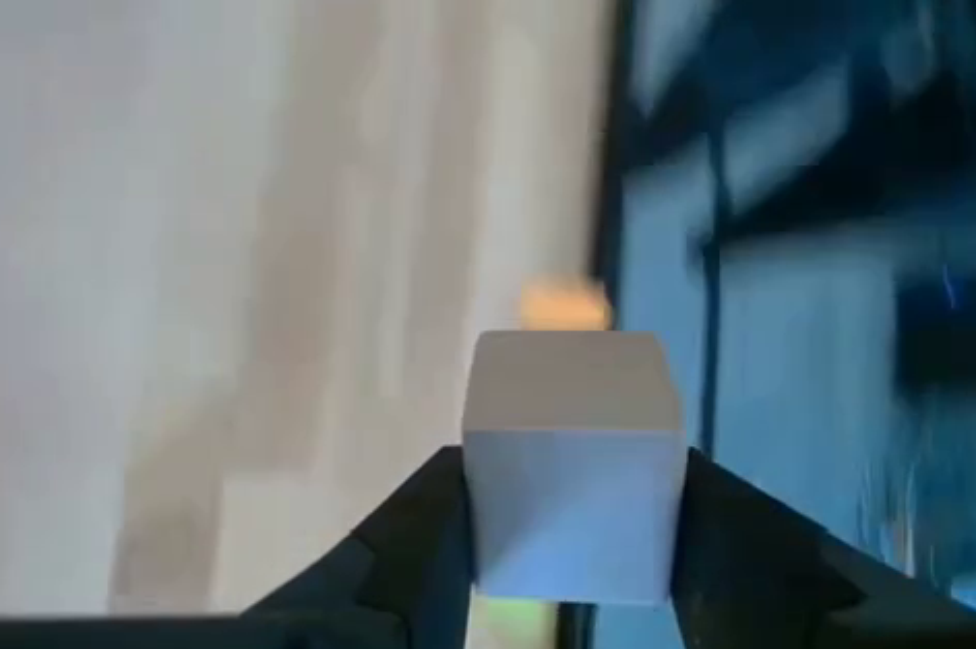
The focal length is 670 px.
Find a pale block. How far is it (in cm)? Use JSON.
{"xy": [573, 466], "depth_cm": 9.0}
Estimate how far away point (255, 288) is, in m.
0.33
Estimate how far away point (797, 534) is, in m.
0.07
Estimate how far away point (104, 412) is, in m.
0.28
